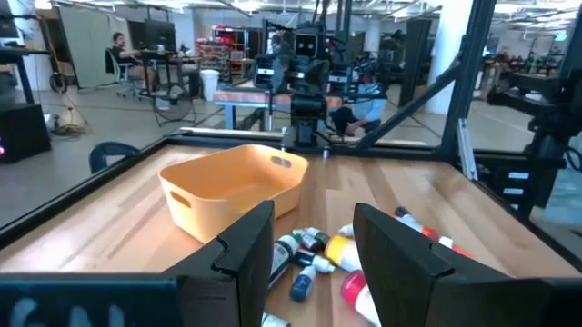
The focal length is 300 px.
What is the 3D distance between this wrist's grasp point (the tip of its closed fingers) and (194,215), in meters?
0.307

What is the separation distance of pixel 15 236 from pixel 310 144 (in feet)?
1.919

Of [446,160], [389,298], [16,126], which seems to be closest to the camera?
[389,298]

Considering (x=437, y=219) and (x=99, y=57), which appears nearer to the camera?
(x=437, y=219)

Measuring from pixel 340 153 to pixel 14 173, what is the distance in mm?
3265

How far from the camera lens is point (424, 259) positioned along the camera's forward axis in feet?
0.213

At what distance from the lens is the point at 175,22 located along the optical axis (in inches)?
168.22

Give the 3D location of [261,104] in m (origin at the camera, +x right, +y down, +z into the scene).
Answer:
(-0.183, -0.360, 1.712)

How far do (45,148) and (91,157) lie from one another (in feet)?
11.026

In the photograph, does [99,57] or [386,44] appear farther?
[99,57]

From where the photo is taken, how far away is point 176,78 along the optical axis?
13.874 feet

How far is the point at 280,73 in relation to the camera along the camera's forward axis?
22.24 inches

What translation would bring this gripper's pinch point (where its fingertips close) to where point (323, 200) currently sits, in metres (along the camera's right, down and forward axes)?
(0.045, 0.043, 0.424)

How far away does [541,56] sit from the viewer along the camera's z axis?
3630 millimetres

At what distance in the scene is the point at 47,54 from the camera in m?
3.534

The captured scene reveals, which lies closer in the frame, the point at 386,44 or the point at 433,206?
the point at 433,206

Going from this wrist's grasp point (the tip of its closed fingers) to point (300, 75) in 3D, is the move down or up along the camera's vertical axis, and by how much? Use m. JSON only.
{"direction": "up", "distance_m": 0.193}

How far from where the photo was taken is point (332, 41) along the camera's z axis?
2.051 feet

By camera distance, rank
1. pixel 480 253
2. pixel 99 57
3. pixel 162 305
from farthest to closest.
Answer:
pixel 99 57
pixel 480 253
pixel 162 305

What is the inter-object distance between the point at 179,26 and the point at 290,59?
14.695 feet

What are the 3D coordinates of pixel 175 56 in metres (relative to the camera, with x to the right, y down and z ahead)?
(-1.627, -1.519, 4.072)

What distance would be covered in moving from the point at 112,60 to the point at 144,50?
1.614 ft

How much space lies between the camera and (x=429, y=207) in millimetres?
522

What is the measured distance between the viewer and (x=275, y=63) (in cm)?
56.4

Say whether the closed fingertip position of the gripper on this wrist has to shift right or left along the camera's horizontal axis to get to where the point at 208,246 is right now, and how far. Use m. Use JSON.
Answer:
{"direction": "left", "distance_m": 0.030}

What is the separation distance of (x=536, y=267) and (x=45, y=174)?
3.421m

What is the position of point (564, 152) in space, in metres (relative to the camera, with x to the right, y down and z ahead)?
(0.700, -0.035, 0.752)
